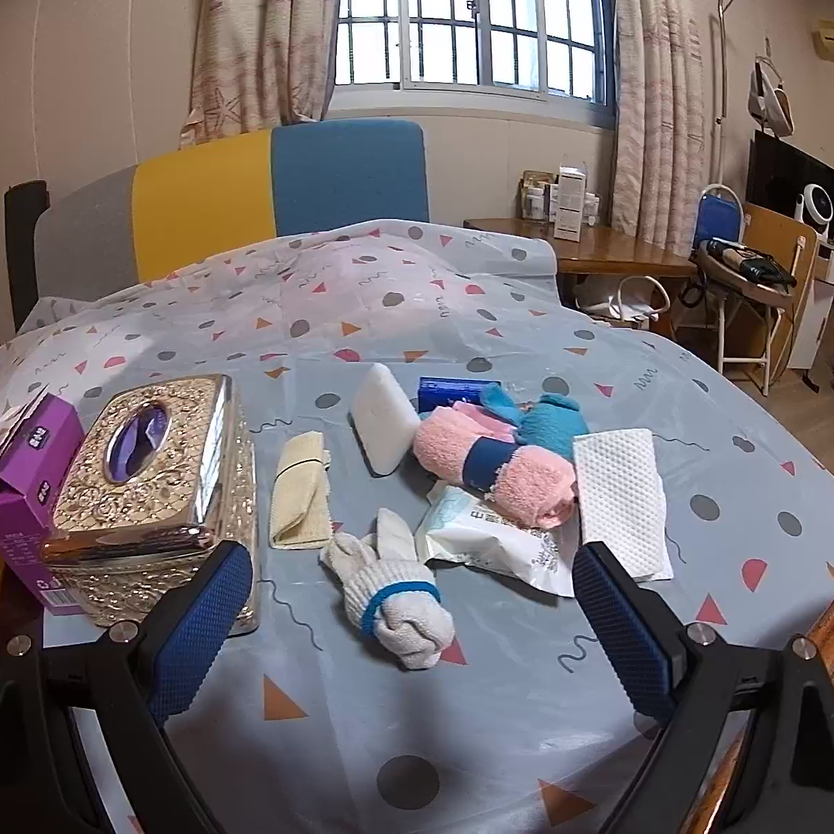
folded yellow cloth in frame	YES
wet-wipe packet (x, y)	489,539
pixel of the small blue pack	459,392
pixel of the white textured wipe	623,491
